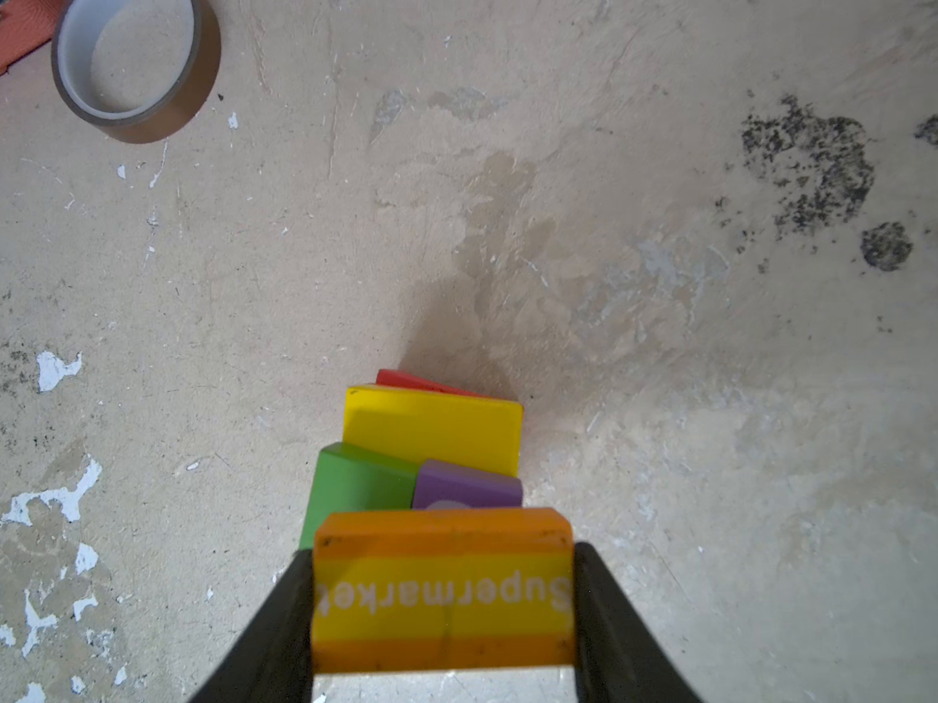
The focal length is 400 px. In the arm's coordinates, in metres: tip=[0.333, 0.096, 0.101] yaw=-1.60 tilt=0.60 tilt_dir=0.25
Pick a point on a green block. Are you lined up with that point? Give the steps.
Green block: at (353, 486)
Going straight down, the gripper lands at: (429, 575)
Offset right in the picture ≈ -0.025 m
Offset up in the picture ≈ 0.015 m
Picture right, in the arm's axes = (cos(yaw), sin(yaw)) = (cos(-1.60), sin(-1.60)) = (-0.029, -1.000)
Picture up, in the arm's axes = (-sin(yaw), cos(yaw)) = (1.000, -0.029)
Move = offset right · picture right + offset up · picture up = -0.025 · (-0.029, -1.000) + 0.015 · (1.000, -0.029) = (0.016, 0.025) m
New position = tip + move = (0.333, 0.096) + (0.016, 0.025) = (0.349, 0.121) m
Distance to move = √(0.016² + 0.025²) = 0.030 m
Lined up (within 0.02 m)? 0.030 ≥ 0.02, so no
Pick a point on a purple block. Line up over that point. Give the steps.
Purple block: at (466, 486)
Going straight down, the gripper lands at: (429, 575)
Offset right in the picture ≈ 0.008 m
Offset up in the picture ≈ 0.016 m
Picture right, in the arm's axes = (cos(yaw), sin(yaw)) = (cos(-1.60), sin(-1.60)) = (-0.029, -1.000)
Picture up, in the arm's axes = (-sin(yaw), cos(yaw)) = (1.000, -0.029)
Move = offset right · picture right + offset up · picture up = 0.008 · (-0.029, -1.000) + 0.016 · (1.000, -0.029) = (0.016, -0.008) m
New position = tip + move = (0.333, 0.096) + (0.016, -0.008) = (0.349, 0.088) m
Distance to move = √(0.016² + (-0.008)²) = 0.018 m
Lined up before moving (within 0.02 m)? 0.018 < 0.02, so yes
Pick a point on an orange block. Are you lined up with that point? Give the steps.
Orange block: at (441, 602)
Going straight down, the gripper lands at: (429, 575)
Offset right in the picture ≈ 0.006 m
Offset up in the picture ≈ 0.004 m
Picture right, in the arm's axes = (cos(yaw), sin(yaw)) = (cos(-1.60), sin(-1.60)) = (-0.029, -1.000)
Picture up, in the arm's axes = (-sin(yaw), cos(yaw)) = (1.000, -0.029)
Move = offset right · picture right + offset up · picture up = 0.006 · (-0.029, -1.000) + 0.004 · (1.000, -0.029) = (0.004, -0.006) m
New position = tip + move = (0.333, 0.096) + (0.004, -0.006) = (0.337, 0.090) m
Distance to move = √(0.004² + (-0.006)²) = 0.007 m
Lined up (within 0.02 m)? 0.007 < 0.02, so yes
